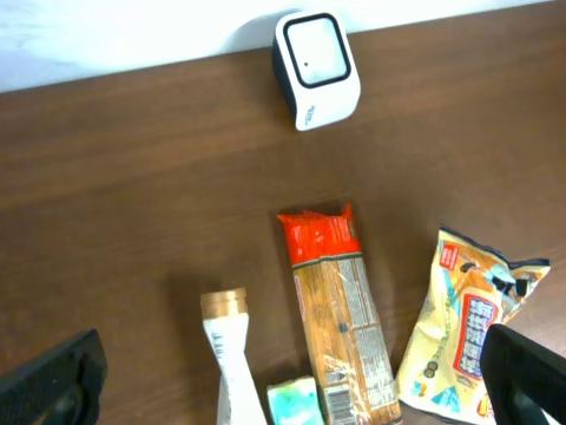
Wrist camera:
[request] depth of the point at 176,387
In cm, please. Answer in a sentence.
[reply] Along the camera's viewing axis, the point at 176,387 is 41.2 cm out.
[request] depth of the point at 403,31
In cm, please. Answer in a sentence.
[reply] Along the camera's viewing axis, the point at 403,31 is 59.3 cm out.
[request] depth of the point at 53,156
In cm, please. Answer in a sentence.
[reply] Along the camera's viewing axis, the point at 53,156 is 47.1 cm out.
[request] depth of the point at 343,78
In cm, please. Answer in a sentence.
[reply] Along the camera's viewing axis, the point at 343,78 is 47.3 cm out.
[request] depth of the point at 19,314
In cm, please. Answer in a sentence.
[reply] Along the camera's viewing axis, the point at 19,314 is 41.6 cm out.
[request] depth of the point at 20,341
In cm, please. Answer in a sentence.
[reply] Along the camera's viewing axis, the point at 20,341 is 40.9 cm out.
